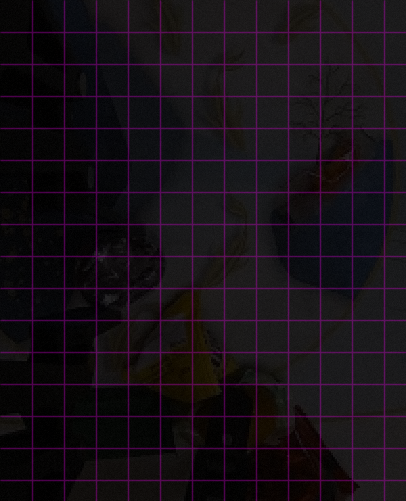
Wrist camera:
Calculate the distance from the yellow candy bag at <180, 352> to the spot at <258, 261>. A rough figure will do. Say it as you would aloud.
Seven centimetres.
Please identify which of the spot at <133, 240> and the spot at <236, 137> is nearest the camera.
The spot at <133, 240>.
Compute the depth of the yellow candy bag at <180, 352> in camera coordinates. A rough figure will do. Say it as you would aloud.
Nineteen centimetres.
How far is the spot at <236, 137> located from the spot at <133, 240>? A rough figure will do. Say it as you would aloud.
Nine centimetres.
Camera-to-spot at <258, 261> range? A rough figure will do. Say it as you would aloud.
Twenty-two centimetres.
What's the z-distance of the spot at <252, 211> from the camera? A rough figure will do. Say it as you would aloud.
Twenty-one centimetres.
